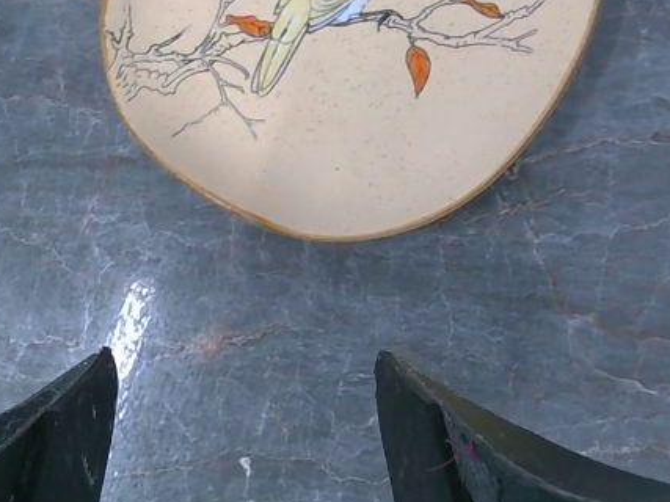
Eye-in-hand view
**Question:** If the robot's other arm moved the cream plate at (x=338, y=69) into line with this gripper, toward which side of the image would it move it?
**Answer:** Left.

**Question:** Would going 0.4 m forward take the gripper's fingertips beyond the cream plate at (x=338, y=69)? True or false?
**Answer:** True.

